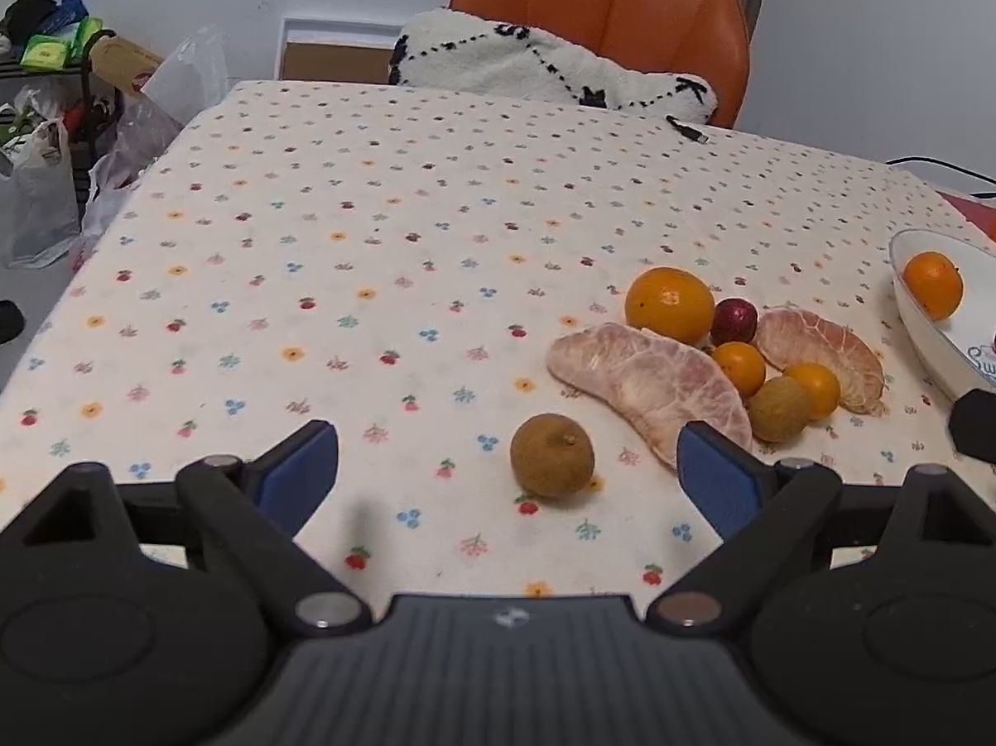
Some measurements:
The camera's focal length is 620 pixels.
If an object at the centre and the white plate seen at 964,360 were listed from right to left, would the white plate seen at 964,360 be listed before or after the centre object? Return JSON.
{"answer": "before"}
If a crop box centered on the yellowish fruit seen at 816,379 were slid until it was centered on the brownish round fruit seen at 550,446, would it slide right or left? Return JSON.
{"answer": "left"}
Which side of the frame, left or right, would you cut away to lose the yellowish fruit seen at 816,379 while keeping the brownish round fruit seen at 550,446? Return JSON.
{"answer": "right"}
